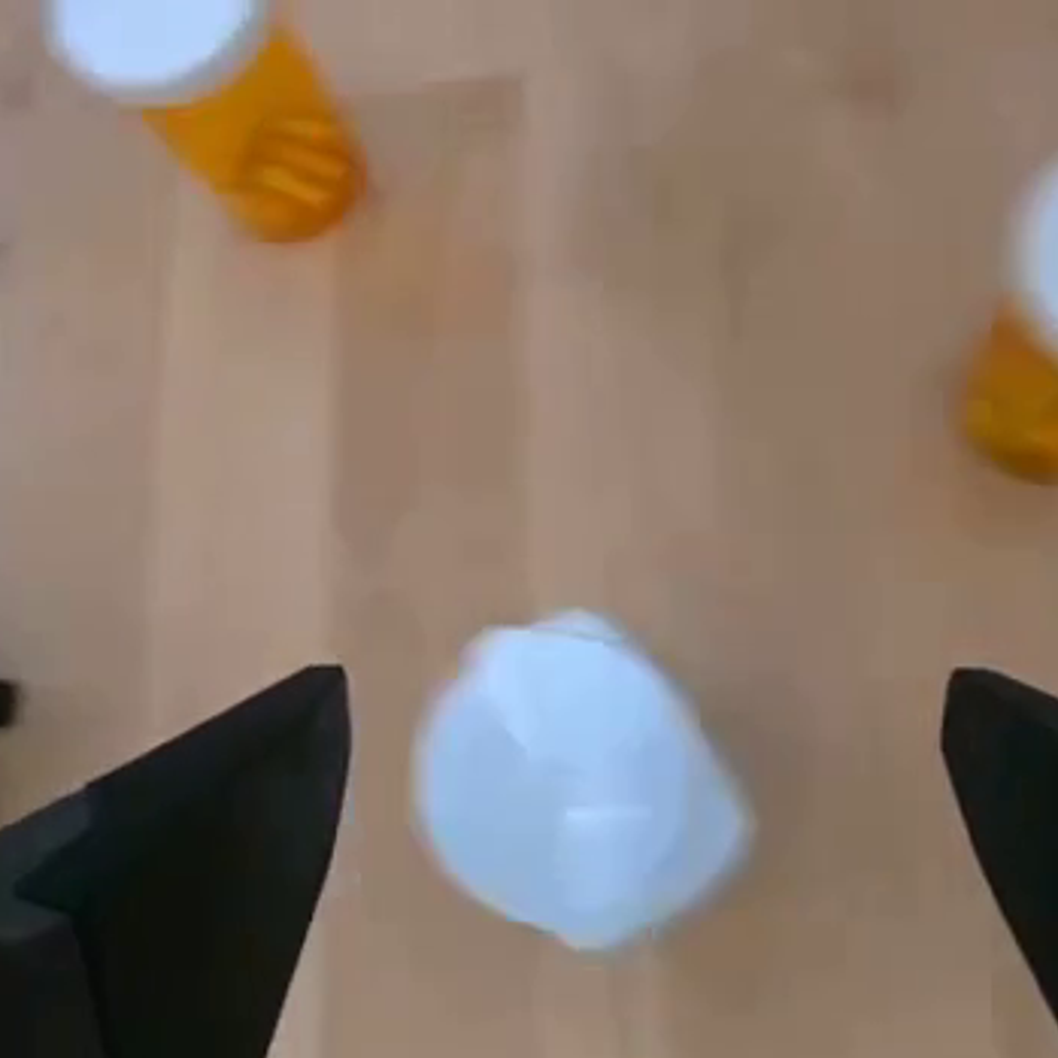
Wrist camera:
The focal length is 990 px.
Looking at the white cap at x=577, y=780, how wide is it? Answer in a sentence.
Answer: The span of the white cap at x=577, y=780 from edge to edge is 44mm.
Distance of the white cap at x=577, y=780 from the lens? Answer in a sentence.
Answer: In camera coordinates, the white cap at x=577, y=780 has a depth of 128mm.
